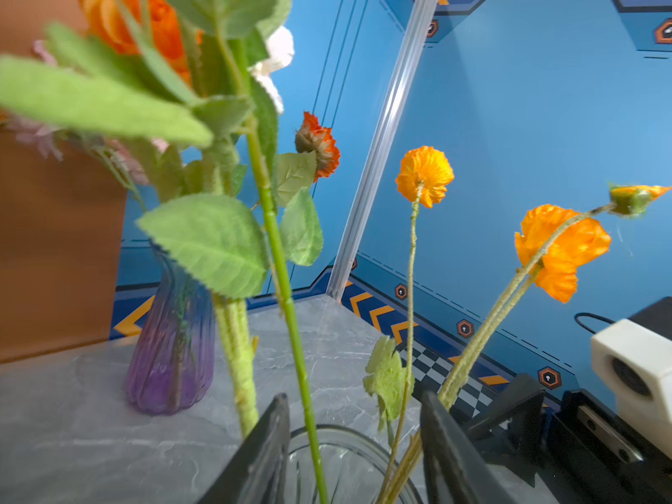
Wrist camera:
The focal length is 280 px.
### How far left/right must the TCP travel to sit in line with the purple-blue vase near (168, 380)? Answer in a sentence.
The lateral shift required before the jaws line up with the purple-blue vase near (168, 380) is 0.24 m to the left.

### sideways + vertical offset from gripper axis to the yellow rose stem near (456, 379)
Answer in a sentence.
Aligning the claw with the yellow rose stem near (456, 379) in the end effector's frame takes 0.07 m to the right and 0.06 m down.

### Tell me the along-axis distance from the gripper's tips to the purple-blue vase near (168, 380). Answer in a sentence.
Looking down the gripper's axis, the fingertips are behind the purple-blue vase near (168, 380) by 0.20 m.

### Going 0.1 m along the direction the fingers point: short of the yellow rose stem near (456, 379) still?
no

